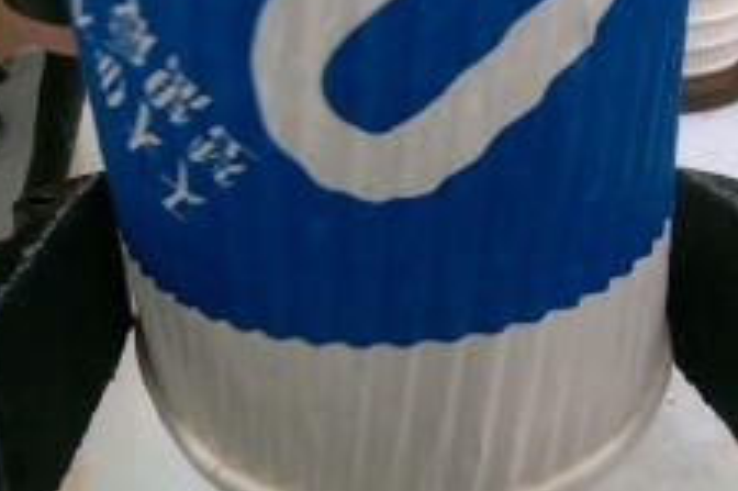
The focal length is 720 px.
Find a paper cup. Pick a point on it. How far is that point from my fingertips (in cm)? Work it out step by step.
Where the fingertips would meet: pixel (389, 294), depth ≈ 11.2 cm
Paper cup: pixel (377, 37), depth ≈ 6.3 cm
Forward = object depth − fingertip depth = 6.3 − 11.2 = -4.9 cm
Right of the fingertips ≈ -0.5 cm
Down from the fingertips ≈ -2.5 cm
Distance = √(forward² + right² + down²) = √((-4.9)² + (-0.5)² + (-2.5)²) = 5.5 cm
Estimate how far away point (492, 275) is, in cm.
7.2
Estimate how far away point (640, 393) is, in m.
0.091
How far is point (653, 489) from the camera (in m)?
0.198
